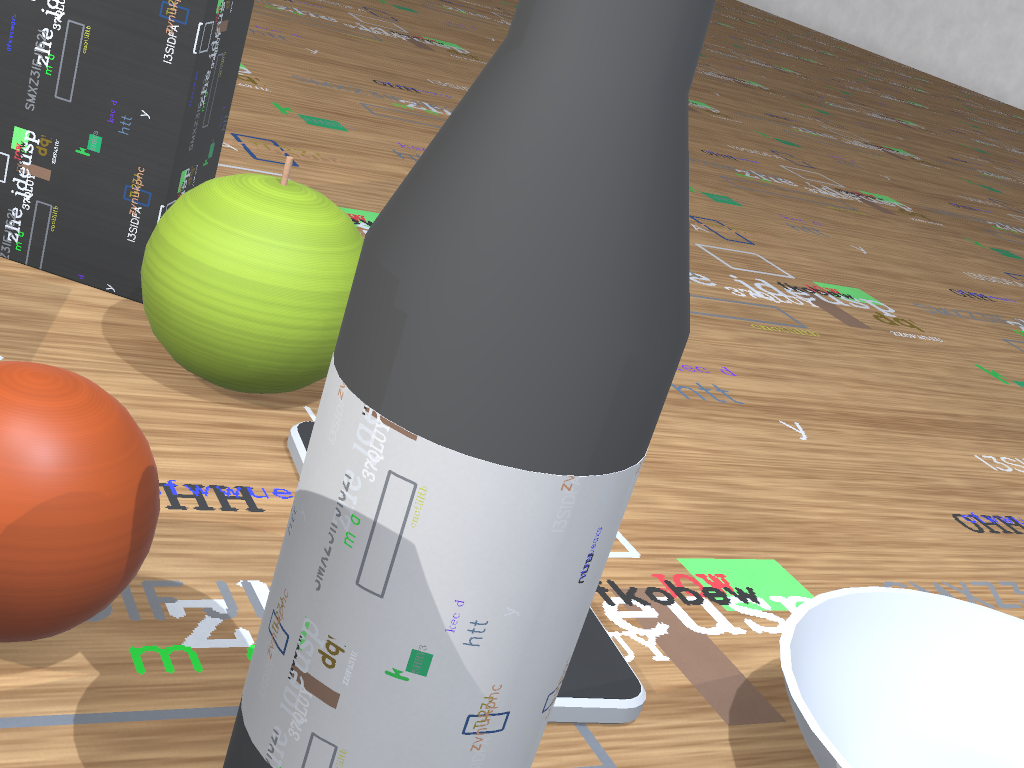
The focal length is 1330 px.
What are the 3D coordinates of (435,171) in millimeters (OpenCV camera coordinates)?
(-13, -35, 219)

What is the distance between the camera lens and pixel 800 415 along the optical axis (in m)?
0.67

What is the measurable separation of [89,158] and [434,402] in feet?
1.18

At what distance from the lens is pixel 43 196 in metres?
0.54

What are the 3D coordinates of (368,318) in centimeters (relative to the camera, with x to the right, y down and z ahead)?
(-2.4, -1.1, 22.3)

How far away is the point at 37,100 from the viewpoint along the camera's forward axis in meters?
0.52

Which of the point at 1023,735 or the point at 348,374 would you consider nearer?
the point at 348,374

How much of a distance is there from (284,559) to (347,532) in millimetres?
24

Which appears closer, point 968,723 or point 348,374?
point 348,374

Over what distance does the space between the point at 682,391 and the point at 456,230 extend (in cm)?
44.4

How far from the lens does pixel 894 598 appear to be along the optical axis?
1.377 feet

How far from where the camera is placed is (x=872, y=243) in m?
1.17

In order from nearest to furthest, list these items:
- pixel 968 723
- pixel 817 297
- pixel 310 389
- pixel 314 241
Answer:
pixel 968 723, pixel 314 241, pixel 310 389, pixel 817 297

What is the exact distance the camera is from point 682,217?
0.22 meters

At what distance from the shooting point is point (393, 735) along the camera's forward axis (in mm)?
236

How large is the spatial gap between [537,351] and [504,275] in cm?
1.3

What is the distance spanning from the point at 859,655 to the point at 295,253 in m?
0.23

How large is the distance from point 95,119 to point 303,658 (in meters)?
0.34

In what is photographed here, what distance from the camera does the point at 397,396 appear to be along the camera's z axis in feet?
0.72

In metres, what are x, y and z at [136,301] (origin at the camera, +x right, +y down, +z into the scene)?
(-0.154, -0.034, 0.545)

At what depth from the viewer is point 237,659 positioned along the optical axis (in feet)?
1.13

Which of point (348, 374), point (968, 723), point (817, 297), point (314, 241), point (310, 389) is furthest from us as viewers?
point (817, 297)
